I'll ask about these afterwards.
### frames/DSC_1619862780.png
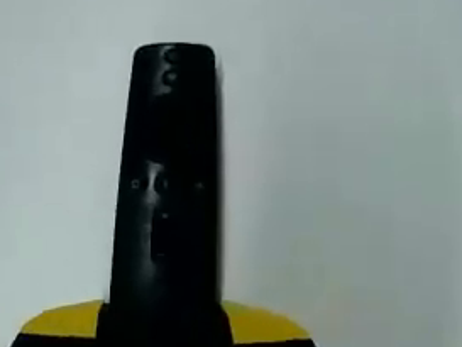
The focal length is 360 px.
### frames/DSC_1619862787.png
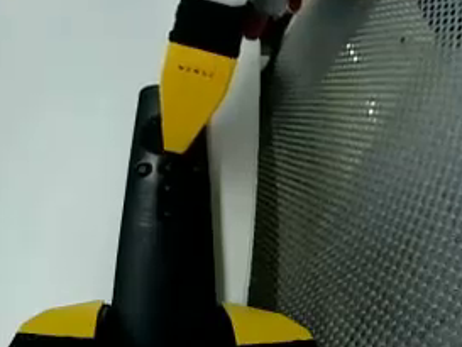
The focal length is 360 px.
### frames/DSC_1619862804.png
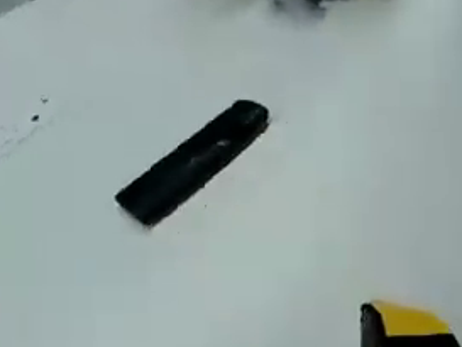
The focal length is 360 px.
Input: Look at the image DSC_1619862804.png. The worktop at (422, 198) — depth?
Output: Looking through the camera, the worktop at (422, 198) is about 25.0 cm away.
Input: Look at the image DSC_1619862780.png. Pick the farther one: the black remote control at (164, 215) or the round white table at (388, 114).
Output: For the black remote control at (164, 215) versus the round white table at (388, 114), the deeper object is the round white table.
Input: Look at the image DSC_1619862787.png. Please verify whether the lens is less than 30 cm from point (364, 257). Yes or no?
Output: yes
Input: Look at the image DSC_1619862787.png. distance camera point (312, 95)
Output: Point (312, 95) appears at a camera distance of 18.8 cm.
